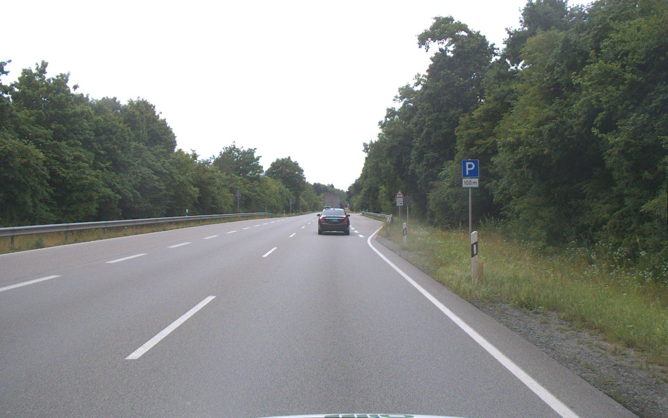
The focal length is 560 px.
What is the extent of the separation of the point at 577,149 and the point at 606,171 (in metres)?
2.01

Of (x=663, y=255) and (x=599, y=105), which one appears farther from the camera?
(x=599, y=105)

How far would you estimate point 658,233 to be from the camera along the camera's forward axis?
14.0 meters

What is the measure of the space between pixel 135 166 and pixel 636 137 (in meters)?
30.9

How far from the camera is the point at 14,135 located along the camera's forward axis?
26881mm

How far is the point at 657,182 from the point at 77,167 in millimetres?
27974

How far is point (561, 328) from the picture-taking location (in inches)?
297

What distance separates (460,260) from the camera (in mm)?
15294

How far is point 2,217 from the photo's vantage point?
87.3ft

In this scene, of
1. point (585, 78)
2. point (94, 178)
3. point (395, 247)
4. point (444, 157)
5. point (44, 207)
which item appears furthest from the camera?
point (444, 157)

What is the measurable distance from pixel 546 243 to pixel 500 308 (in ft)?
35.4

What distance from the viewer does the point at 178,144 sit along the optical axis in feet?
166

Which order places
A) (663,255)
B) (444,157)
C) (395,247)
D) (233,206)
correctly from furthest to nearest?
(233,206) → (444,157) → (395,247) → (663,255)

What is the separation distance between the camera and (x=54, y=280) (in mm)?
11494

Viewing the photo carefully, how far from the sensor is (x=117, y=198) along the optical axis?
34427mm

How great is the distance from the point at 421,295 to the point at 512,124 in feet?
52.9

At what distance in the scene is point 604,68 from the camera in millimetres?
16214

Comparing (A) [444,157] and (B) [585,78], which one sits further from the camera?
(A) [444,157]

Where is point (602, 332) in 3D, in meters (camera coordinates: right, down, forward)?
(3.41, 1.57, 7.29)

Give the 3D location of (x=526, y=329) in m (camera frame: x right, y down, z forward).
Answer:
(2.44, 1.54, 7.34)

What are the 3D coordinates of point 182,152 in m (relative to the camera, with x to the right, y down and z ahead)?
(-14.57, -4.69, 52.14)

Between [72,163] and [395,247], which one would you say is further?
[72,163]

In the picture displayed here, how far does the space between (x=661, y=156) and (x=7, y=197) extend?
26.3 metres
